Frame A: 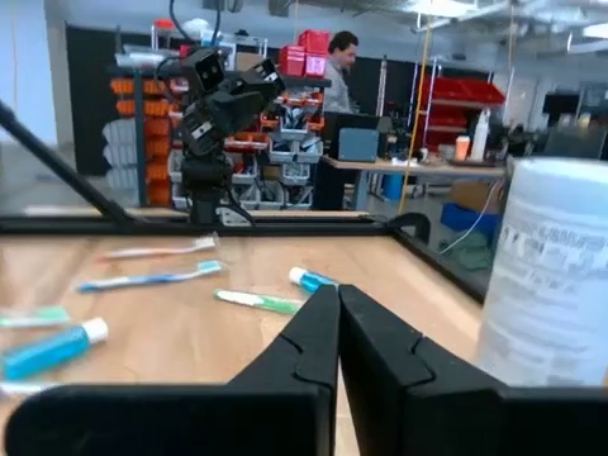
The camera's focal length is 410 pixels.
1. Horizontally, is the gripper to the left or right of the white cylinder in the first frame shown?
Left.
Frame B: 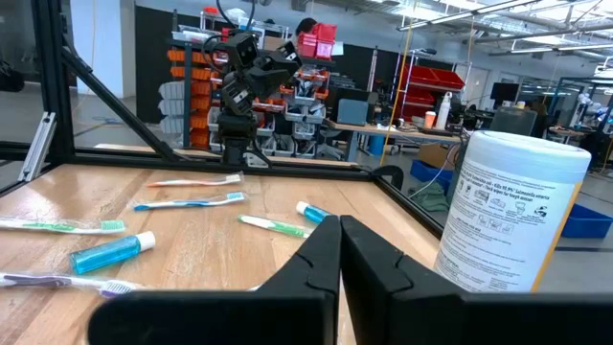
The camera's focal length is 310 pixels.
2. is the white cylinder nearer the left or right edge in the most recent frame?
Right.
